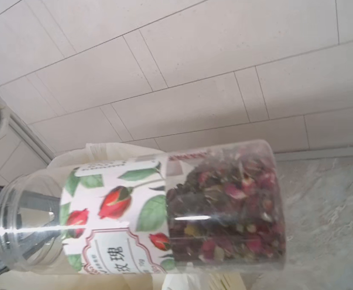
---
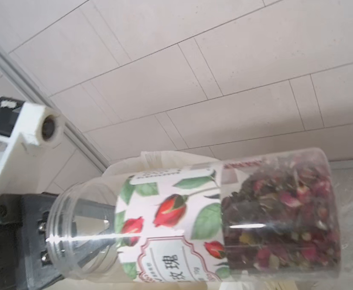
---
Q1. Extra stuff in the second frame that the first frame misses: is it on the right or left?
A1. left

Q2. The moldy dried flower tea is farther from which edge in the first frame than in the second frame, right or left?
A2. right

